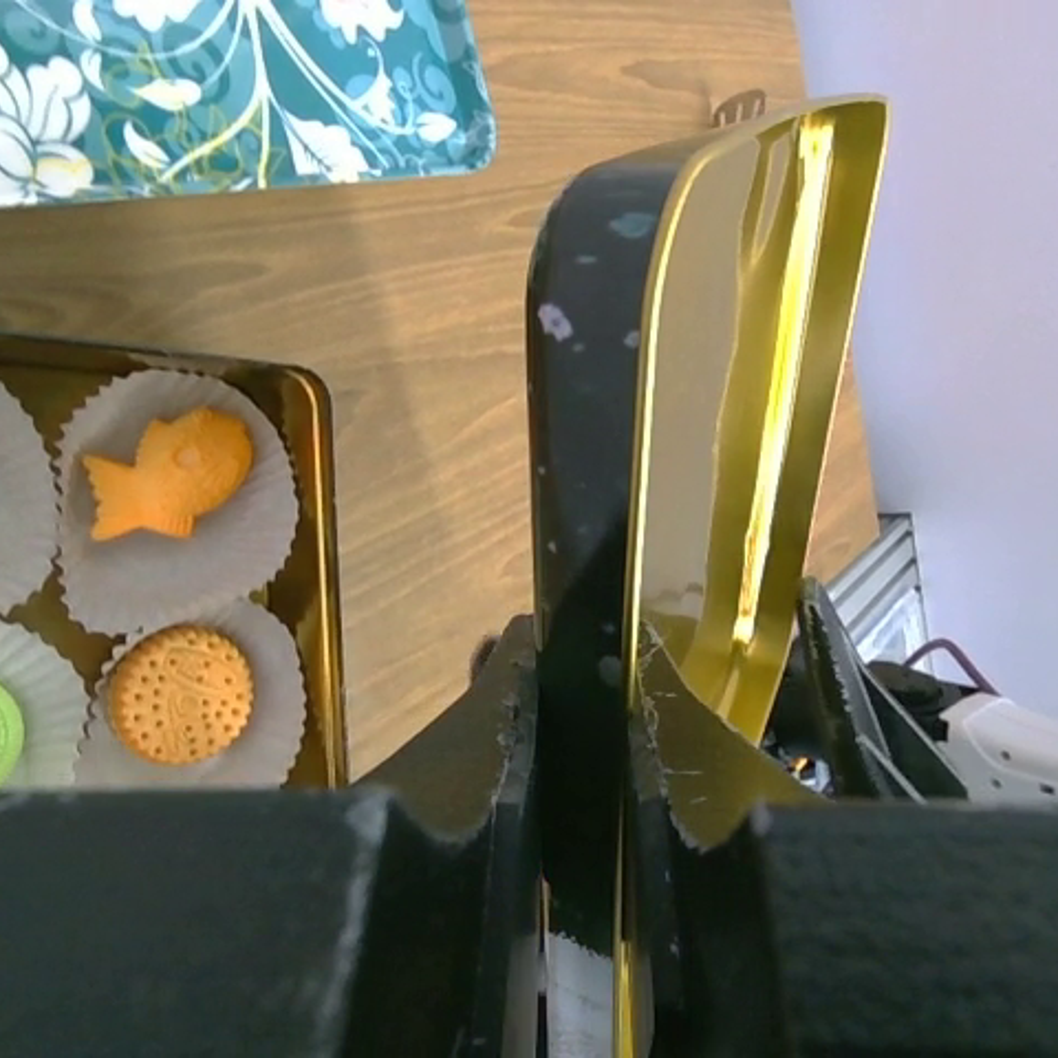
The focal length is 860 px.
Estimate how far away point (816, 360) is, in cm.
24.1
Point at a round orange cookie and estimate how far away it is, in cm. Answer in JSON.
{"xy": [179, 688], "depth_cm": 29.7}
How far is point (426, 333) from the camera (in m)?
0.403
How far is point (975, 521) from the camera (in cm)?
81.7
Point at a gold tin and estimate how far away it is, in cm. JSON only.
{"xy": [51, 375], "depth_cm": 27.0}
